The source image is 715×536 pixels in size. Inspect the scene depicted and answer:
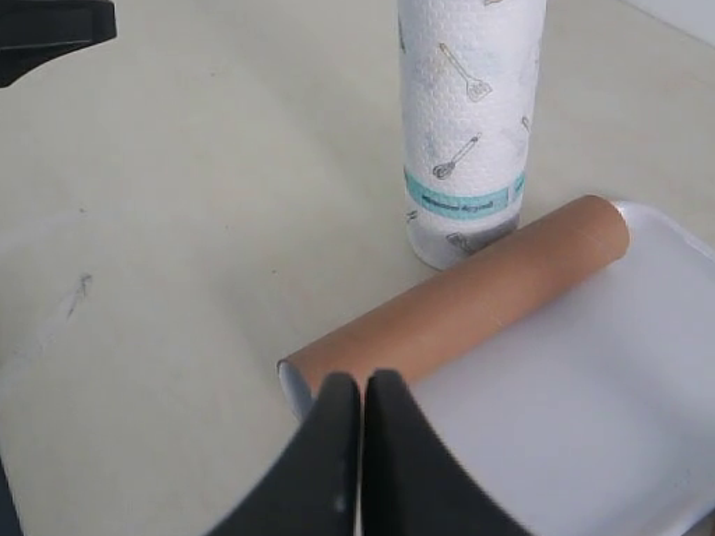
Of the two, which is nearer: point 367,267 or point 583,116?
point 367,267

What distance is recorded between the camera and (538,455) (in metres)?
0.400

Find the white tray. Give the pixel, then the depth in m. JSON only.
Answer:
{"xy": [650, 392], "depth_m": 0.423}

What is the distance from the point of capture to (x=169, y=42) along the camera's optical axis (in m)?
0.739

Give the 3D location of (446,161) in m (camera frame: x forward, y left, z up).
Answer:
(0.419, -0.054, 0.066)

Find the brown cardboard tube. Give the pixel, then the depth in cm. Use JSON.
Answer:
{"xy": [482, 302], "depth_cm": 42.2}

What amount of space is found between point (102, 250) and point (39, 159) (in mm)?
143

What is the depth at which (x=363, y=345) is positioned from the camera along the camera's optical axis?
39.9 centimetres

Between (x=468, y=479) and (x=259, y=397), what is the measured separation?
0.364 meters

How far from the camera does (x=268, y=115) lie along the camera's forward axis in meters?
0.640

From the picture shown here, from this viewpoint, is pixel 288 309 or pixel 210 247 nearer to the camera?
pixel 288 309

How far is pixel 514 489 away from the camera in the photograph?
388 mm

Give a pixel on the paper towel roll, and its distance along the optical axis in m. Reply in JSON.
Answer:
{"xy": [468, 85], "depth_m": 0.374}

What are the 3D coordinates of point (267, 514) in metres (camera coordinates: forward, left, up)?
(0.075, 0.010, -0.026)

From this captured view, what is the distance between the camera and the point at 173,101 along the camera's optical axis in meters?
0.664

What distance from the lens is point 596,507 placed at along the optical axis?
1.243ft

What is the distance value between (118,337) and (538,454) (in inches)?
11.12

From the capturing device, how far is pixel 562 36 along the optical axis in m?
0.712

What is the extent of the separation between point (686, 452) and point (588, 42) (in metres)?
0.457

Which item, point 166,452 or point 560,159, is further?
point 560,159
